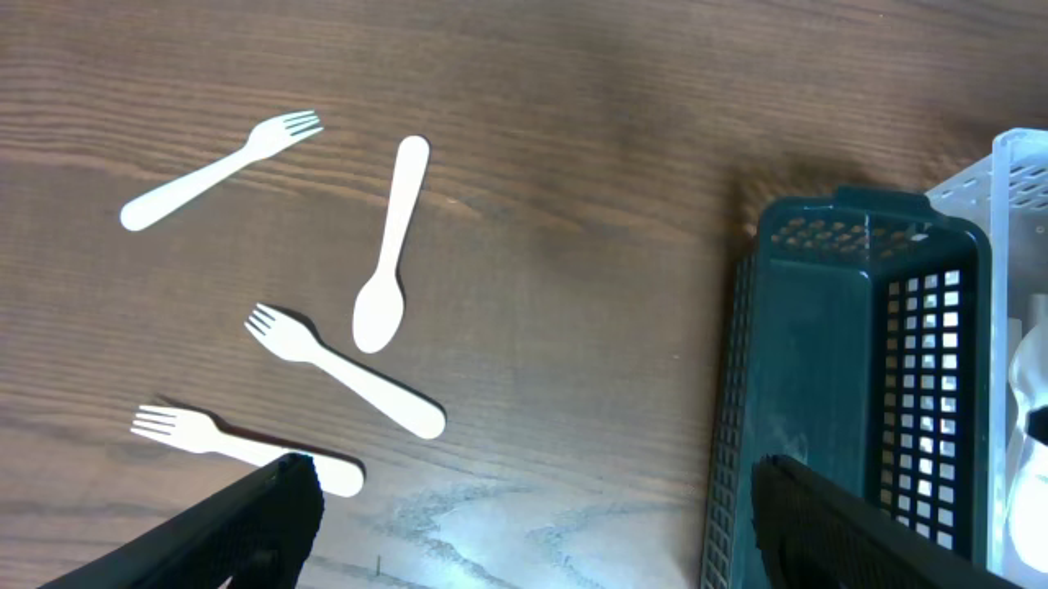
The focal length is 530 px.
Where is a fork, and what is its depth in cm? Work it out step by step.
Position in the image: (289, 128)
Edges: (122, 220), (315, 113)
Apparent size = √((315 - 122)² + (220 - 113)²) = 221 px
True size ≈ 16.3 cm
Distance = focal length × true size / apparent size = 530 × 16.3 / 221 = 39.1 cm
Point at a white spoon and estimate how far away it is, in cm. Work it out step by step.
Position in the image: (380, 300)
Edges: (372, 351), (407, 138)
Apparent size = √((407 - 372)² + (351 - 138)²) = 216 px
True size ≈ 15.9 cm
Distance = focal length × true size / apparent size = 530 × 15.9 / 216 = 39.0 cm
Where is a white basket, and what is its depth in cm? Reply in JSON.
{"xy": [994, 195], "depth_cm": 30.1}
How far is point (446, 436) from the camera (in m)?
0.367
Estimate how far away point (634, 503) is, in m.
0.359
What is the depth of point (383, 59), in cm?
40.7
